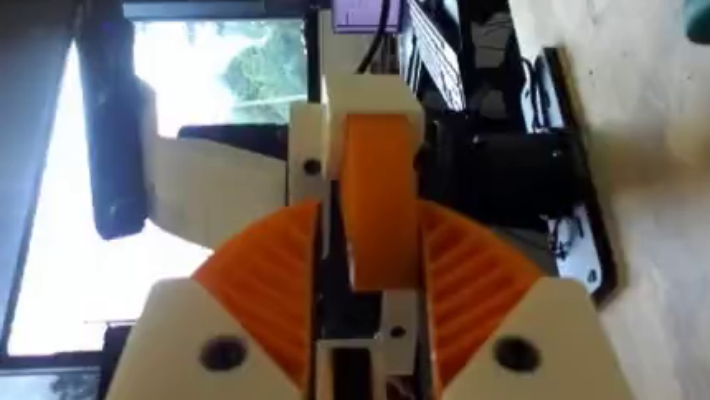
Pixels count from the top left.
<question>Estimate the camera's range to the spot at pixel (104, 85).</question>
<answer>The depth is 30.8 cm.</answer>
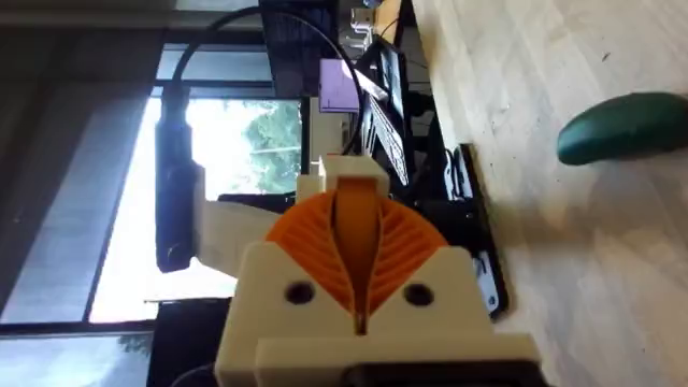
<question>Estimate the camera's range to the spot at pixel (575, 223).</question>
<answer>The depth is 27.5 cm.</answer>
